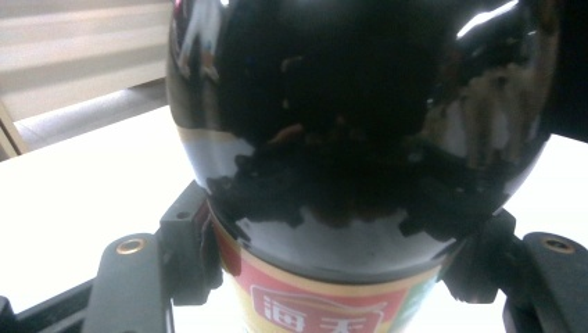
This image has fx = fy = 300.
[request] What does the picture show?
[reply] A glossy dark bottle with a red and yellow label sits between the black jaws of a gripper, over a bright white surface.
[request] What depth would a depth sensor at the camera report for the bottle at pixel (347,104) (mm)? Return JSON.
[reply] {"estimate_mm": 41}
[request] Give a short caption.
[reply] A gripper's black jaws around a shiny dark bottle.
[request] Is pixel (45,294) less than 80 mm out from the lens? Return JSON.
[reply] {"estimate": false}
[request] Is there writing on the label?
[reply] Yes, Chinese characters.
